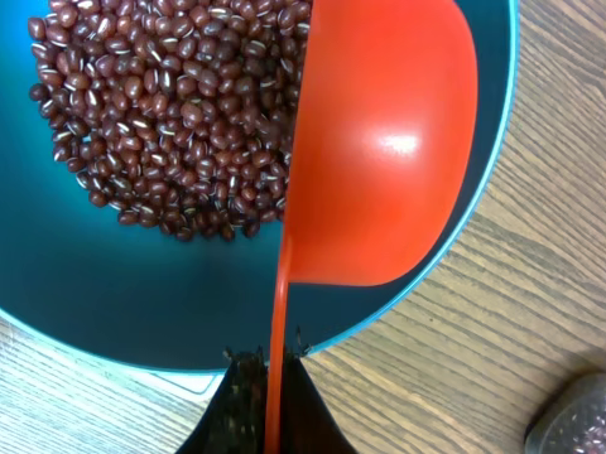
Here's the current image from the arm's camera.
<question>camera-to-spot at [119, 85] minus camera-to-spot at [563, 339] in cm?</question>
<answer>Roughly -12.5 centimetres</answer>
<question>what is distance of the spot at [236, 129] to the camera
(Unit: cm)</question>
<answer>Roughly 14.7 centimetres</answer>
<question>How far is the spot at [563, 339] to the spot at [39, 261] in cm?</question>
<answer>Roughly 28.9 centimetres</answer>
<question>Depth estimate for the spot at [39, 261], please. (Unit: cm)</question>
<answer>Roughly 12.6 centimetres</answer>
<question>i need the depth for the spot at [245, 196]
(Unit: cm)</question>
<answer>Roughly 16.1 centimetres</answer>
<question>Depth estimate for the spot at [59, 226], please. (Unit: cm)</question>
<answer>Roughly 14.1 centimetres</answer>
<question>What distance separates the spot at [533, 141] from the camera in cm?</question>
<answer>Roughly 22.9 centimetres</answer>
